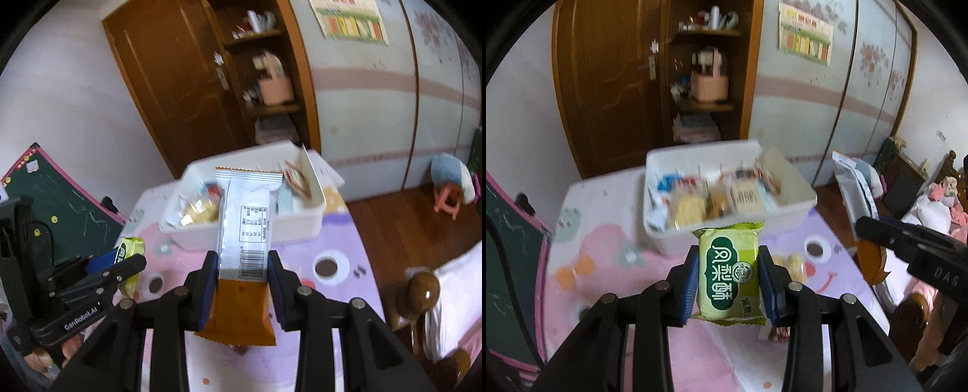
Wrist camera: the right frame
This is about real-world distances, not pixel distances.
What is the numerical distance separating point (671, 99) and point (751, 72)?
761mm

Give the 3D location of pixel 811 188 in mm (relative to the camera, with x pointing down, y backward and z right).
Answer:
(-32, -344, 171)

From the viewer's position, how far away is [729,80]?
85.1 centimetres

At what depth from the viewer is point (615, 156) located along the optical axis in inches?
53.53

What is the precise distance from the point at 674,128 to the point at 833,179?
1541 mm

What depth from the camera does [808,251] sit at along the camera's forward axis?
34.5cm

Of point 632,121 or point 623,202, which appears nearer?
point 623,202

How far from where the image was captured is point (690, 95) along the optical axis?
39.88 inches

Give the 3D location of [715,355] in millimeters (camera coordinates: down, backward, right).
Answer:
(221, -206, -16)

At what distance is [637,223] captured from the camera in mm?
369

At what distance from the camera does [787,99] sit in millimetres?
885

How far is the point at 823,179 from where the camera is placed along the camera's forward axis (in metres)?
1.564

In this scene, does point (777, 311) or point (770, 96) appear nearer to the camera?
point (777, 311)

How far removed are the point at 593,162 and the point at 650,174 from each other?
1399 mm

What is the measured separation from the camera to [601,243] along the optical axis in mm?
321

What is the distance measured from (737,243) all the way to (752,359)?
0.227m

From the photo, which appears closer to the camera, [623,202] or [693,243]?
[693,243]

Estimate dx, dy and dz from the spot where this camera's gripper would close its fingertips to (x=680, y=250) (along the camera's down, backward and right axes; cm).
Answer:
(4.3, -17.4, -7.7)

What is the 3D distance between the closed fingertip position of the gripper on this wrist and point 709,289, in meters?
0.034

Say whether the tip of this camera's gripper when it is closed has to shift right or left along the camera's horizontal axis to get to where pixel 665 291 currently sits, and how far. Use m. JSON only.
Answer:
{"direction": "left", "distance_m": 0.026}

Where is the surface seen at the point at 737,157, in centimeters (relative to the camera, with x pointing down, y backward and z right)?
(-12.7, -49.3, 3.0)

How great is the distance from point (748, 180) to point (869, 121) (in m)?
1.707

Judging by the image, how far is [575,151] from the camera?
1142mm

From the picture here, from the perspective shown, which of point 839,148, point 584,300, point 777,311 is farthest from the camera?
point 839,148

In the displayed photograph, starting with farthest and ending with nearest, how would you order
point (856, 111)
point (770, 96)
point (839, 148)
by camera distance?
point (839, 148)
point (856, 111)
point (770, 96)

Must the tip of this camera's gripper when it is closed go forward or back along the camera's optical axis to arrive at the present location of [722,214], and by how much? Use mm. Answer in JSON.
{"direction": "forward", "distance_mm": 188}

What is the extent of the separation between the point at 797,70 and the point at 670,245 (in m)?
1.046
